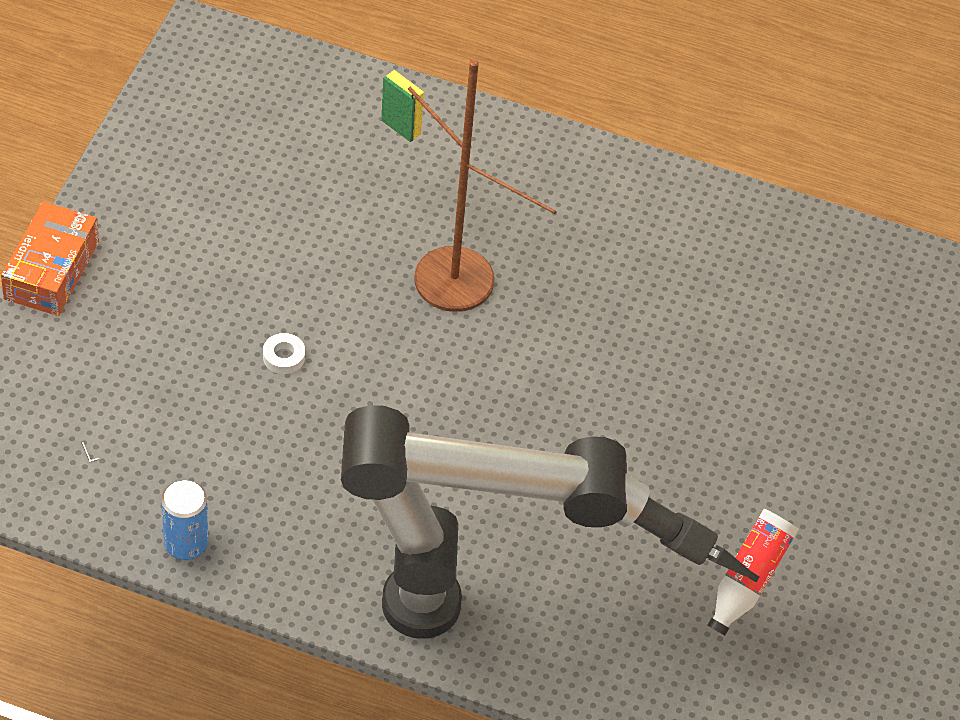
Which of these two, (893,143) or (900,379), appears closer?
(900,379)

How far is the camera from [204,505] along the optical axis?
4070mm

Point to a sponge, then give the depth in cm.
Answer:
(401, 106), 429.1 cm

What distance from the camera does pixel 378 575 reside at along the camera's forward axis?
415.8 centimetres

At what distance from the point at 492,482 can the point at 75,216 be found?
965 mm

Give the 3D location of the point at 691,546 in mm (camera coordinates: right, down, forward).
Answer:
(299, 264, 3965)

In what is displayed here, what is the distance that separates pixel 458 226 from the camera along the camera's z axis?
437.5cm

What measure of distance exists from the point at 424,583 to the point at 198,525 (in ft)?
1.161

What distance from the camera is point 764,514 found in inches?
158.48

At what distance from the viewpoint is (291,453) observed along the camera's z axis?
4.278 meters

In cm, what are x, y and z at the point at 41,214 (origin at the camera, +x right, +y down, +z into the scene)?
(-69.5, -23.1, 444.3)

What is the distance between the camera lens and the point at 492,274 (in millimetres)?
4493

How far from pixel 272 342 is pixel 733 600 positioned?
86.4 cm

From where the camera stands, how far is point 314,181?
4602 millimetres

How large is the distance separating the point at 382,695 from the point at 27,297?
3.767 feet

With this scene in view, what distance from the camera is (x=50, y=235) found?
441.9cm

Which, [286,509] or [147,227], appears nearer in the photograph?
[286,509]

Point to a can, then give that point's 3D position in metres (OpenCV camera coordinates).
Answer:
(185, 519), at (-0.427, 0.231, 4.061)

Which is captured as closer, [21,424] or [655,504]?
[655,504]
